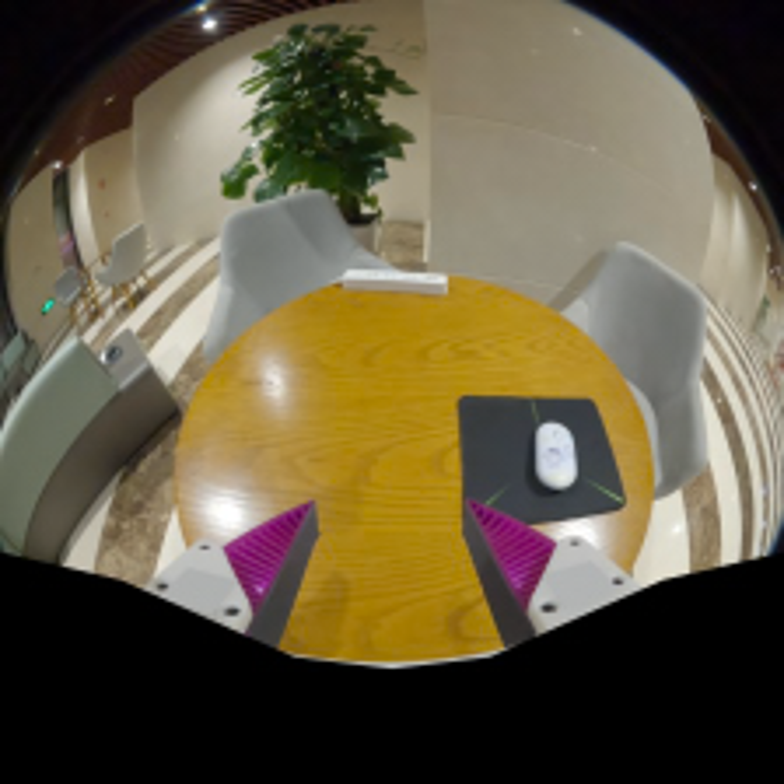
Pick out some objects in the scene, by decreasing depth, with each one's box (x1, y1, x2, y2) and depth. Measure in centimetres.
gray chair: [203, 189, 392, 364], 107.5 cm
white power strip: [343, 270, 448, 294], 66.4 cm
black mouse pad: [458, 396, 626, 525], 41.2 cm
white computer mouse: [536, 420, 578, 490], 36.1 cm

